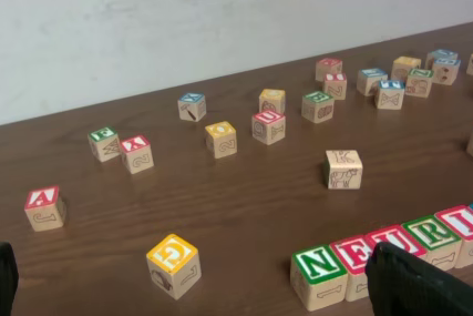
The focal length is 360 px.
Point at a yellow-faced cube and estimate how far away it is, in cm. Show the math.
Position in the image: (222, 140)
Edges: (217, 123), (225, 155)
Size in pixels = sqrt((225 - 217)**2 + (155 - 123)**2) = 33 px
Physical size ~ 4.0 cm
Depth = focal length * physical size / size in pixels = 360 * 4.0 / 33 = 43.6 cm
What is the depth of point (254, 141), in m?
0.46
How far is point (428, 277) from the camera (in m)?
0.07
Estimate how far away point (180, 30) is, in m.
0.60
